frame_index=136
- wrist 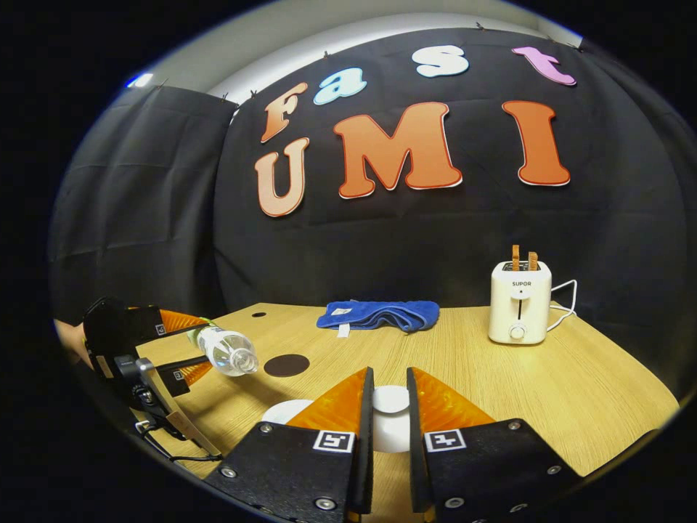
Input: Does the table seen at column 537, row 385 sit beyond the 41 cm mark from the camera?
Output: no
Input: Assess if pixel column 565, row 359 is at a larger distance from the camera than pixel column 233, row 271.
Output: no
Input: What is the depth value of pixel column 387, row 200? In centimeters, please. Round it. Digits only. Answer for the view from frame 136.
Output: 58
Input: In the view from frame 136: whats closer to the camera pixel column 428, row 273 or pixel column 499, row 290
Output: pixel column 499, row 290
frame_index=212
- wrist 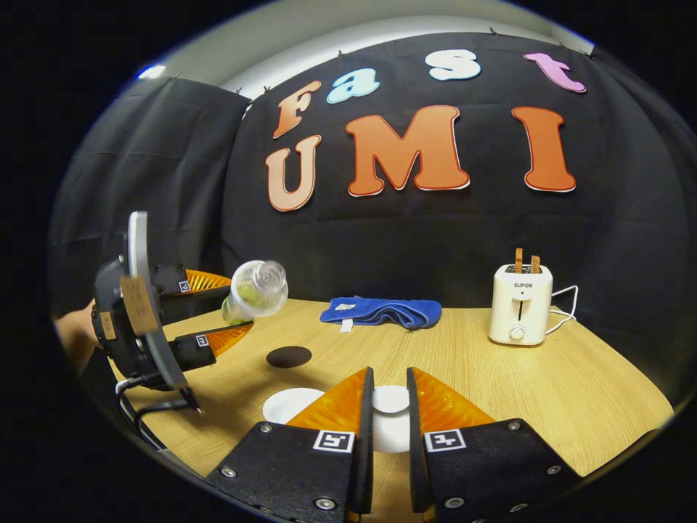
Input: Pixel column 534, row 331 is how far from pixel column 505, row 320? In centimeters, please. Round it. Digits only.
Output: 6
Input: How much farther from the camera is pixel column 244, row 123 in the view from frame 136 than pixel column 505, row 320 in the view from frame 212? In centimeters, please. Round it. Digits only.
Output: 55
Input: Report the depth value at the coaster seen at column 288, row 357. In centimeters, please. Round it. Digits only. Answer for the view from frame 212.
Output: 41
